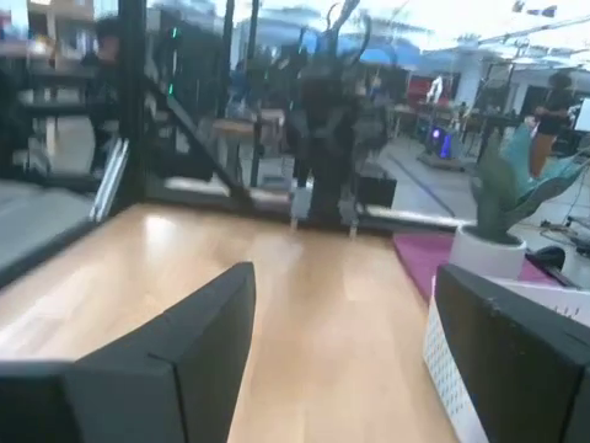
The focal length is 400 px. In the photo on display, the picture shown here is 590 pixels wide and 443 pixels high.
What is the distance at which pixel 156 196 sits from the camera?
73.8cm

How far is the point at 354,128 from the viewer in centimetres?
59.3

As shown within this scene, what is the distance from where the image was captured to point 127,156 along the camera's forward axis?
70.2 centimetres

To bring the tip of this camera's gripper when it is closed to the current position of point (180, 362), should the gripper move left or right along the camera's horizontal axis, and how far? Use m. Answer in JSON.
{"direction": "left", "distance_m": 0.028}

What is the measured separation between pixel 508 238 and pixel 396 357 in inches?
11.34

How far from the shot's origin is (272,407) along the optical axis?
324mm

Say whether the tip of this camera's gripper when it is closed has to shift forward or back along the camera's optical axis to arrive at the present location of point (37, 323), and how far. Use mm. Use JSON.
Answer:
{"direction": "forward", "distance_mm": 275}

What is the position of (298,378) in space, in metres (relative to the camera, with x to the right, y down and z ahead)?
(0.003, 0.141, 0.359)

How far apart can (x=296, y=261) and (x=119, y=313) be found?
257 mm

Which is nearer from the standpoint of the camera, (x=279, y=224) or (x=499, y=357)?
(x=499, y=357)

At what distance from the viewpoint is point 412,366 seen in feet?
1.302

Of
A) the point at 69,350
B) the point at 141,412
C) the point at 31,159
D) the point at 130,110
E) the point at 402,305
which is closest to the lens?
the point at 141,412

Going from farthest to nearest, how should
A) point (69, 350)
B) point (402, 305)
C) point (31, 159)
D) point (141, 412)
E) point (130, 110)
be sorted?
point (31, 159), point (130, 110), point (402, 305), point (69, 350), point (141, 412)

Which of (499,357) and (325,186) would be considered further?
(325,186)

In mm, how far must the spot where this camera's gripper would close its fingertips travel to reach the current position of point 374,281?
468

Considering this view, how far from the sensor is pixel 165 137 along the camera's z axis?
2.375ft

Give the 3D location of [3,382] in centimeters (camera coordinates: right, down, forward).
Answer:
(-2.5, 1.4, 3.5)

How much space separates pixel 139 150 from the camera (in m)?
0.712

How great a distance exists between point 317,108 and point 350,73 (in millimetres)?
76

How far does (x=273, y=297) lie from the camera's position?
19.17 inches

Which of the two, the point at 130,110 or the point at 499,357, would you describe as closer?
the point at 499,357

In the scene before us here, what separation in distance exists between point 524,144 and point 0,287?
69.9 centimetres

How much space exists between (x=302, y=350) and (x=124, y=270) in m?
0.251

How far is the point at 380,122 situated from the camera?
23.67 inches

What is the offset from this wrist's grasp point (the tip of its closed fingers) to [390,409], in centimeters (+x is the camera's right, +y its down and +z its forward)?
(7.0, 14.3, 23.2)

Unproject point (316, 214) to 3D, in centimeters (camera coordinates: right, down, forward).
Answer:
(4.0, -1.3, 73.0)

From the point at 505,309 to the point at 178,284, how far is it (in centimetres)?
44.8
